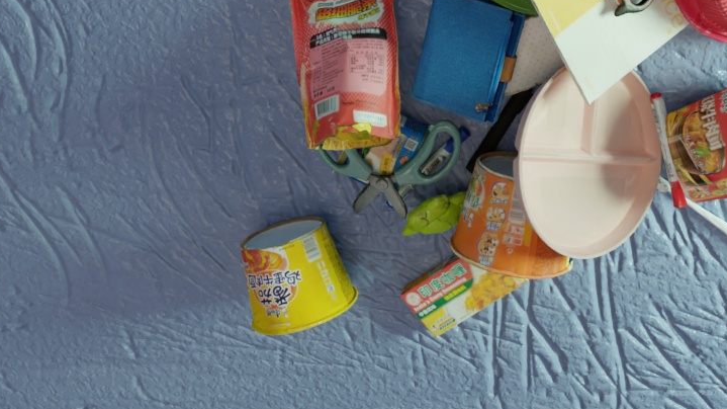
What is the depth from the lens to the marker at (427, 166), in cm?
115.8
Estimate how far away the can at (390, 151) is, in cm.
113.3
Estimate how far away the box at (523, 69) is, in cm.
107.0
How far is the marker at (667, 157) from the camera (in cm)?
110.3
